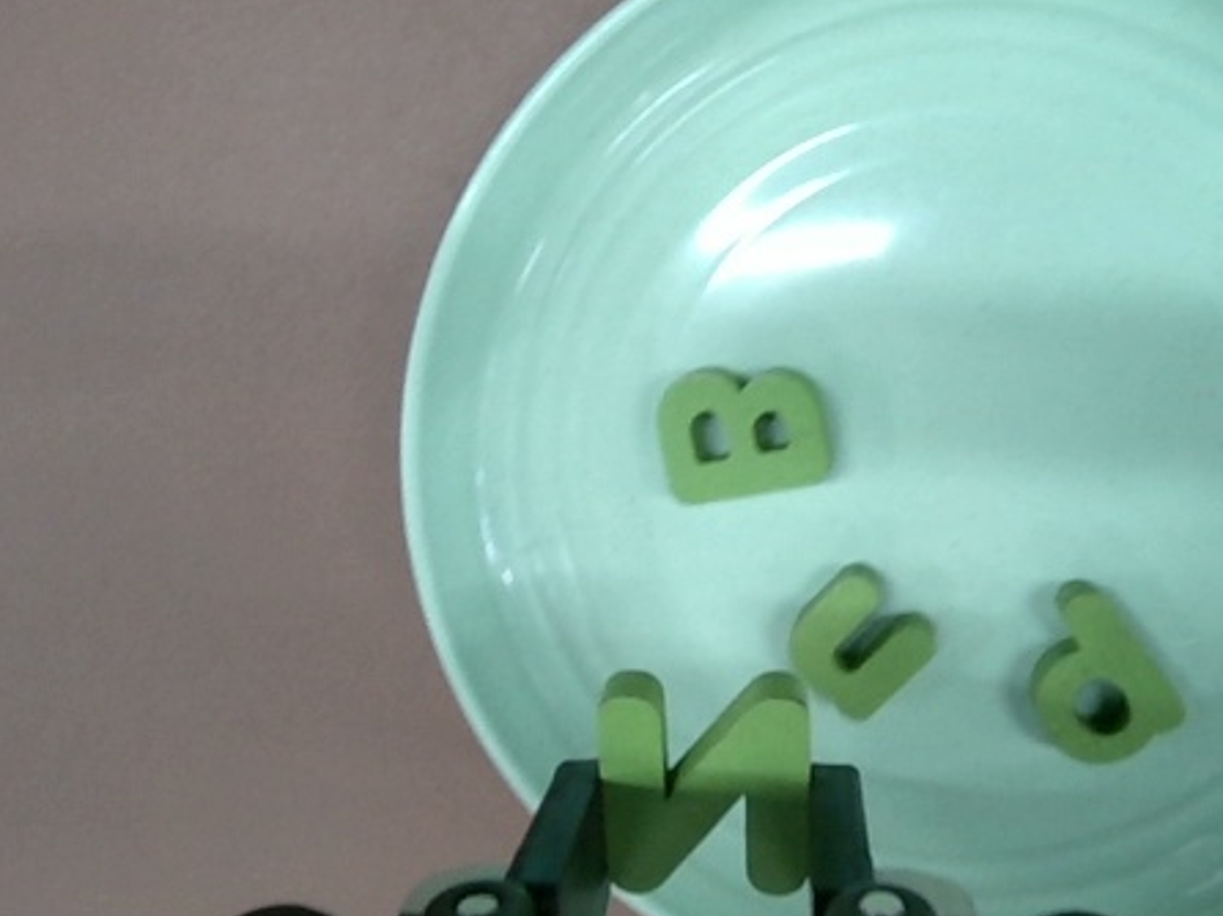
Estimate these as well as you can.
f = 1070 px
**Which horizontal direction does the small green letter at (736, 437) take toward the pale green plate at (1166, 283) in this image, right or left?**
right

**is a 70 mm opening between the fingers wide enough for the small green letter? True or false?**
True

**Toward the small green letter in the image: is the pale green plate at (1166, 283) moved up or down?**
down

